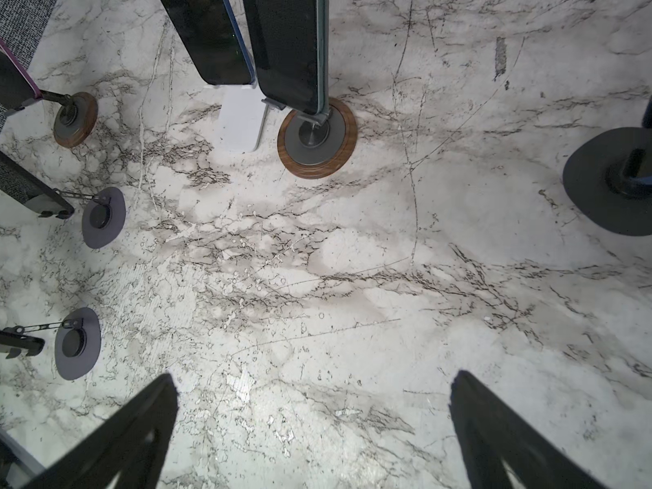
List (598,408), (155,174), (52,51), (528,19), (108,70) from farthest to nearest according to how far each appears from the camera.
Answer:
(52,51), (108,70), (155,174), (528,19), (598,408)

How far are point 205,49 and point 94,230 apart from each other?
0.285m

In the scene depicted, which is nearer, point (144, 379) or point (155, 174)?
point (144, 379)

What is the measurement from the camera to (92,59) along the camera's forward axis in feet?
1.465

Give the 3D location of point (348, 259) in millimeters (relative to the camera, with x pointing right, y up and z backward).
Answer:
(21, -14, -279)

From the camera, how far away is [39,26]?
0.542 metres

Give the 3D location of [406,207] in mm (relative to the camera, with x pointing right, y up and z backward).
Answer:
(78, 35, -274)

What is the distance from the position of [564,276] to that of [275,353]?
26.1cm

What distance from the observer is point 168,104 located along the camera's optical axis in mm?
381

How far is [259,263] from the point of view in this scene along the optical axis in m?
0.303

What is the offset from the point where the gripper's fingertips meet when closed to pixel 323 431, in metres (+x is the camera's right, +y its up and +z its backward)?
(0.004, -0.114, -0.163)

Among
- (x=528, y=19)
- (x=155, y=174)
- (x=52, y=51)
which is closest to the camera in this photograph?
(x=528, y=19)

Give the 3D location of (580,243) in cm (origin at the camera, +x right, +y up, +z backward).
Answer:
(20.6, 0.1, -23.7)

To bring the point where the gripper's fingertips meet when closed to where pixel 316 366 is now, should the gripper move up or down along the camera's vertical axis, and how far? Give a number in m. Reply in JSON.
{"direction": "down", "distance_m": 0.063}

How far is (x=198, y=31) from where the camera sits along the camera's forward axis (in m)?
0.260

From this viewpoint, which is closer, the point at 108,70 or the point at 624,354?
the point at 624,354

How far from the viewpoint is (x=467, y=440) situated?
0.092 meters

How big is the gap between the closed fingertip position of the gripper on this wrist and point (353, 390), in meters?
0.182

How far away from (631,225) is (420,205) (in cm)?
15.5

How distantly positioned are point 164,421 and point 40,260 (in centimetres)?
49.5

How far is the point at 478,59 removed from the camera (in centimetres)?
28.2

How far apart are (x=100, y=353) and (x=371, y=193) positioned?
382 mm

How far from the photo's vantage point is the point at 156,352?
316 mm

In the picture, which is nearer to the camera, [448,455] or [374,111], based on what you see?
[448,455]

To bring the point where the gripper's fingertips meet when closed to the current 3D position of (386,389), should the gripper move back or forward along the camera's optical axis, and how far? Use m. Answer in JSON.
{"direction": "forward", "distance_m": 0.156}

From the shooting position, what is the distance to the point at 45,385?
1.147 feet

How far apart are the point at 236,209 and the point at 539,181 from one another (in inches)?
11.94
